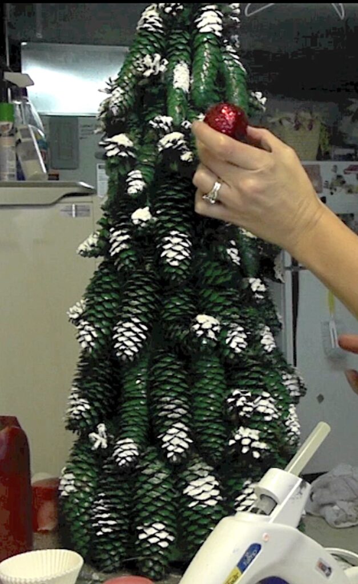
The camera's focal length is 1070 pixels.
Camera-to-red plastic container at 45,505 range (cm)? 130.7 centimetres.
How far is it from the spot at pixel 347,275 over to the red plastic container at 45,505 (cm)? 50.6 centimetres.
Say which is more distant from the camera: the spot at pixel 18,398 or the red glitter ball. The spot at pixel 18,398.
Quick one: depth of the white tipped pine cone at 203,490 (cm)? 115.6 centimetres.
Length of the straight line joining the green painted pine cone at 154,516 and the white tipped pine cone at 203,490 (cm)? 5.9 centimetres.
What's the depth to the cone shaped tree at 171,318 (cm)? 117.4 centimetres.
